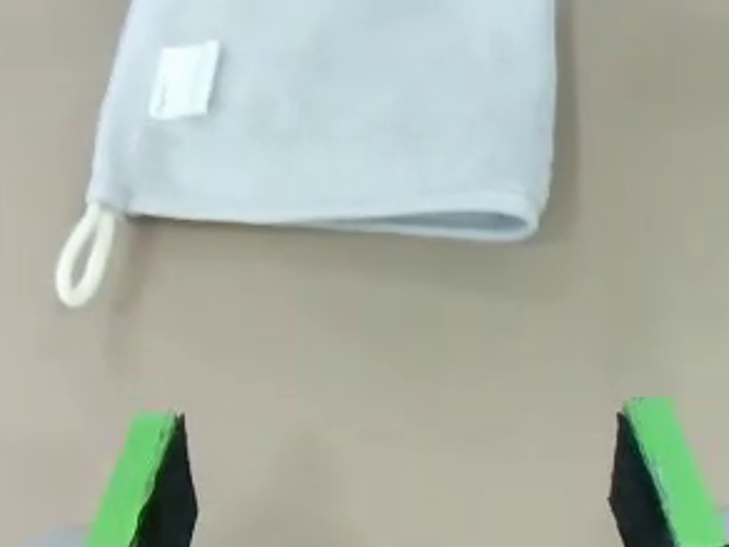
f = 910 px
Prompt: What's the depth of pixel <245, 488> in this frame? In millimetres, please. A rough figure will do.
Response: 301

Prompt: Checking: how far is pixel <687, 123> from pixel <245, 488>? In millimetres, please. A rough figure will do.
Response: 213

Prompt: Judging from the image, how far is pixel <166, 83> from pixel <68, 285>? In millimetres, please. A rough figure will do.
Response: 89

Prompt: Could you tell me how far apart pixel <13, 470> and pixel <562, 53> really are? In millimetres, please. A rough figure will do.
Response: 262

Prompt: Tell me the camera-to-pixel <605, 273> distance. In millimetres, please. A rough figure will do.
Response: 317

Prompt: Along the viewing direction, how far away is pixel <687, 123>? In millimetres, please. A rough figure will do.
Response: 333

